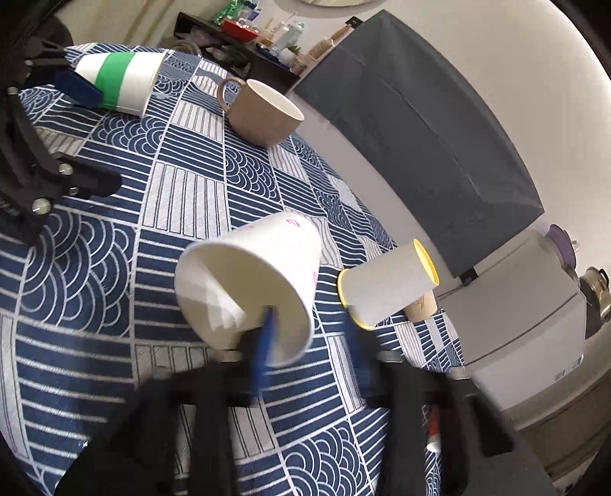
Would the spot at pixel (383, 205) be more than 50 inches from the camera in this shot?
no
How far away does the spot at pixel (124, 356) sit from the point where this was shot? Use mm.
85 millimetres
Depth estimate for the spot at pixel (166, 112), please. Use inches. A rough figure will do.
8 inches
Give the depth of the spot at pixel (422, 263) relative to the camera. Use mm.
196 millimetres
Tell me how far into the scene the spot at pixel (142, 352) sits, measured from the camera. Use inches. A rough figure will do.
4 inches
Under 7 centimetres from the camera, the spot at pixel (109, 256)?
no
